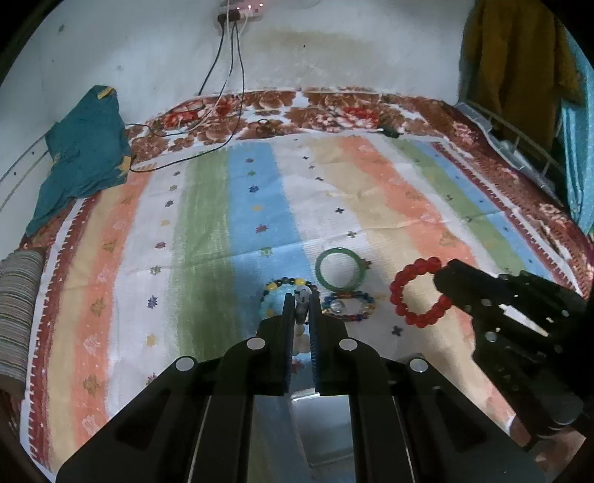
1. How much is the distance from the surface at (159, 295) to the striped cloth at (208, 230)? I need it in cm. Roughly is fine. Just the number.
14
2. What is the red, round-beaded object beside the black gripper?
It is a red beaded bracelet.
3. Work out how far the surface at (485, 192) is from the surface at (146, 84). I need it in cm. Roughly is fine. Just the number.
128
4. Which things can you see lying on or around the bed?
Bracelets, a teal cloth, a pillow, cables, a pale tray-like object
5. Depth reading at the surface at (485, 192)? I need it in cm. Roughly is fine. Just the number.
53
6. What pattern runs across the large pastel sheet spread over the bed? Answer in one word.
Stripes
